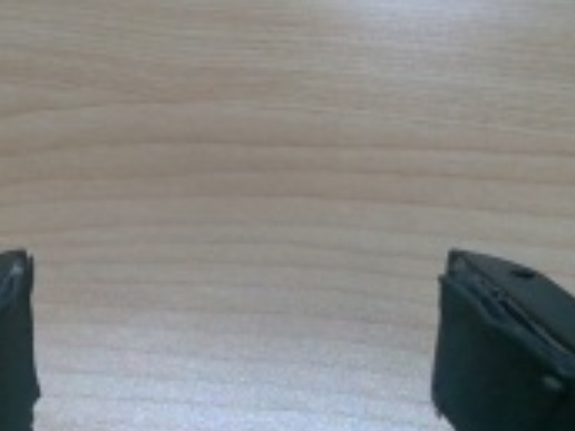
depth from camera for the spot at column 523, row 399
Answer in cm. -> 8.2 cm
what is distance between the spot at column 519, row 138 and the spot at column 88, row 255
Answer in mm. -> 106 mm
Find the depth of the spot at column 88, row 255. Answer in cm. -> 16.5 cm
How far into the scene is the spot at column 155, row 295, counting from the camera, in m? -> 0.159 m
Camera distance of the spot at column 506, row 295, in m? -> 0.089 m
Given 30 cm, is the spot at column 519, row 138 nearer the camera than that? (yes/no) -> yes
